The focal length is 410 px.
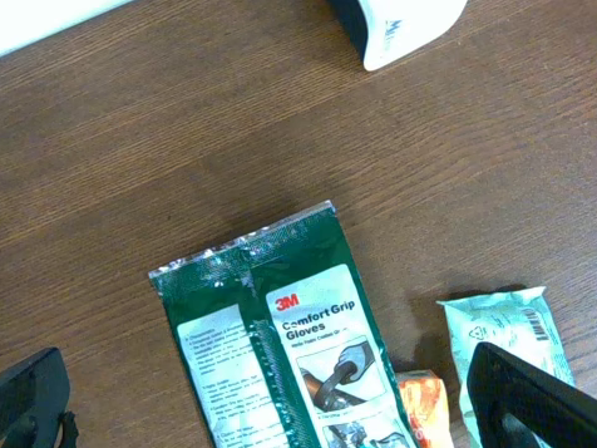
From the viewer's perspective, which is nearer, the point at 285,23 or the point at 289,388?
the point at 289,388

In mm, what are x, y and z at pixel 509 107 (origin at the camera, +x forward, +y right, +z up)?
(338, 169, 94)

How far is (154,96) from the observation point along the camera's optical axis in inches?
12.56

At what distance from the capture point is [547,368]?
0.920 ft

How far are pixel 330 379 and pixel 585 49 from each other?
336 millimetres

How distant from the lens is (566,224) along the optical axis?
32.7cm

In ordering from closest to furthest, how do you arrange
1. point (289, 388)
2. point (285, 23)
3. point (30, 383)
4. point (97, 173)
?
point (30, 383) < point (289, 388) < point (97, 173) < point (285, 23)

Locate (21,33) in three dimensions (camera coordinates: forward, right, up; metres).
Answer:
(0.309, -0.222, 0.153)

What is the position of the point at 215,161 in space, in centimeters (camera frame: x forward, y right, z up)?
(31.5, -6.6, 4.9)

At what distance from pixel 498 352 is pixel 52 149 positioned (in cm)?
33.3

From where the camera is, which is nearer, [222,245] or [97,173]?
[222,245]

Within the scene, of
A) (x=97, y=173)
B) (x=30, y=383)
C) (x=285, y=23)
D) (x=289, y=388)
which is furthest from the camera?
(x=285, y=23)

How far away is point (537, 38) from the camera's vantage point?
34.8 centimetres

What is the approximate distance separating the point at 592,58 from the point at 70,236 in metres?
0.443

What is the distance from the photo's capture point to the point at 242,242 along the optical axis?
0.284m

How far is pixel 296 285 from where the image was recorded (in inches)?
10.91

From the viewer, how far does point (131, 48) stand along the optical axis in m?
0.323

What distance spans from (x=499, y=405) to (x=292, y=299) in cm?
19.7

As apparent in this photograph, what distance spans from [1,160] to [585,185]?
45.9 centimetres

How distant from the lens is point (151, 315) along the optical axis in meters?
0.295

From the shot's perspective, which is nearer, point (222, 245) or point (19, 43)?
point (222, 245)

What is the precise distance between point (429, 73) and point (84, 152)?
28.4 centimetres

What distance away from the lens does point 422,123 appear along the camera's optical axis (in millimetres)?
331
